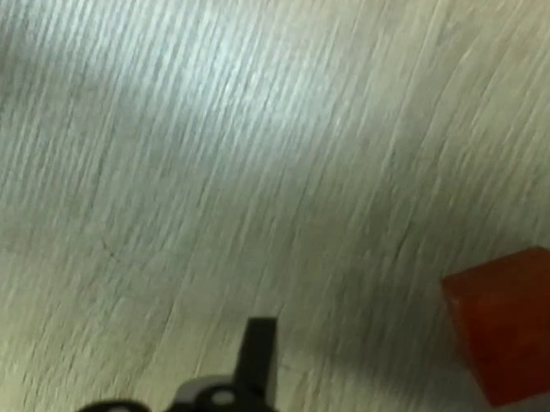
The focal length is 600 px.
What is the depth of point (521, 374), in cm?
18.9
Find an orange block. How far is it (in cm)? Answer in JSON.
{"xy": [516, 299], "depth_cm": 18.7}
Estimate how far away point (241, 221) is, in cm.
22.5
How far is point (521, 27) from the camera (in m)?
0.21
